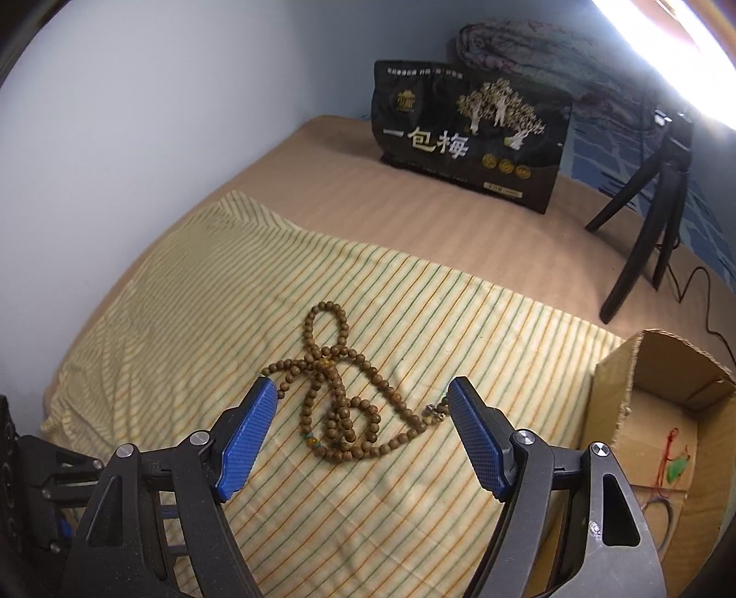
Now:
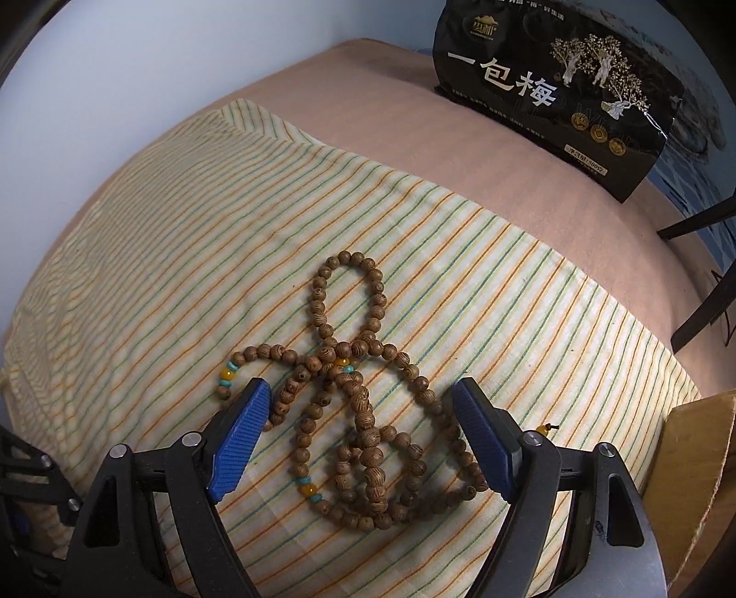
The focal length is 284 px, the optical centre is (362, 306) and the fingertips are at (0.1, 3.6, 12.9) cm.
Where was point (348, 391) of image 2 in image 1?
[331, 379]
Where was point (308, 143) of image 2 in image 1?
[290, 229]
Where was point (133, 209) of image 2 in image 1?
[168, 285]
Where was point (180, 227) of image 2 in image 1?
[212, 296]
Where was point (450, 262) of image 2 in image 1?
[387, 297]
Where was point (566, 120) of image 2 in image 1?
[480, 163]
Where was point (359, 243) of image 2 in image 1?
[330, 295]
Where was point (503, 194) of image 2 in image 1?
[429, 240]
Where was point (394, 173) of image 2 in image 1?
[349, 244]
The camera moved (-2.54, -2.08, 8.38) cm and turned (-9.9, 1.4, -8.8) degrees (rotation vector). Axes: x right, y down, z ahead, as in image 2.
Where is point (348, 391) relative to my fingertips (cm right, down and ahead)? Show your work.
Same point in image 1: (331, 379)
Lens distortion: small
Without the rotation = (331, 379) rotated by (9.9, -1.4, 8.8) degrees = (318, 323)
Disparity in y = 323 - 391 = -68 px
Pixels from centre = 323 - 306 = 17 px
Depth = (focal length * move down - pixels from centre * move ahead) / disparity = (284 * (-2.08) - 17 * 8.38) / (-68) = (-590.72 - 142.46) / (-68) = -733.18 / (-68) = 10.8 cm
Right of the camera ~ -0.5 cm
Down from the camera ~ 3.4 cm
Offset = (right, down, depth) - fingertips = (-0.5, 3.4, 10.8) - (0.1, 3.6, 12.9) = (-0.6, -0.2, -2.1) cm
Is that point where the fingertips would close? yes
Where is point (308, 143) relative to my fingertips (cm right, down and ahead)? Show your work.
Same point in image 1: (290, 229)
Lens distortion: too large to triangulate
Depth by eye ~ 18.3 cm
Right of the camera ~ -4.0 cm
Down from the camera ~ -12.1 cm
Offset = (right, down, depth) - fingertips = (-4.0, -12.1, 18.3) - (0.1, 3.6, 12.9) = (-4.1, -15.7, 5.4) cm
Is that point where the fingertips would close? no
